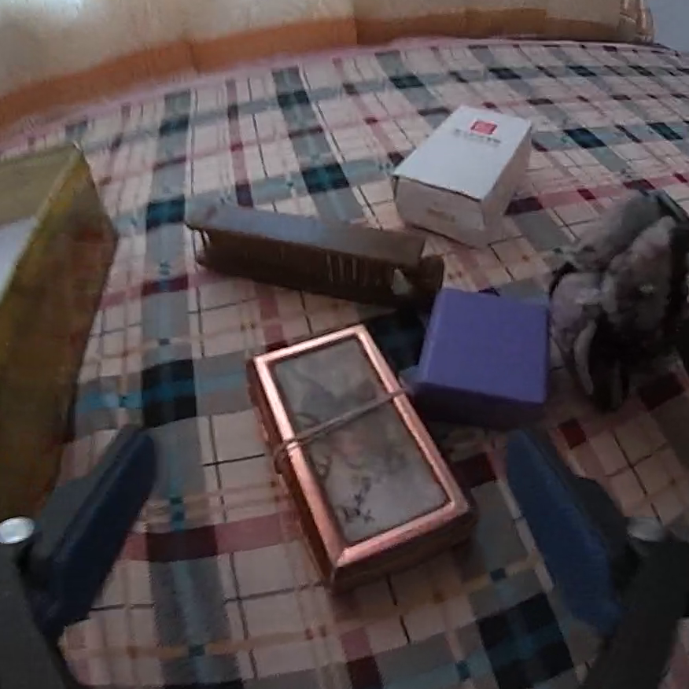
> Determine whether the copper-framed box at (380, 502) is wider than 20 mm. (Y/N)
Y
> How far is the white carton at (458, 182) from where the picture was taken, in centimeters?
about 18.5 cm
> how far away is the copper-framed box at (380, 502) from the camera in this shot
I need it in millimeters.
about 111 mm
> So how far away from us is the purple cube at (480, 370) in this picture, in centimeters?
about 13.2 cm
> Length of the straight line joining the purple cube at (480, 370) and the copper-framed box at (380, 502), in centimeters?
about 4.8 cm
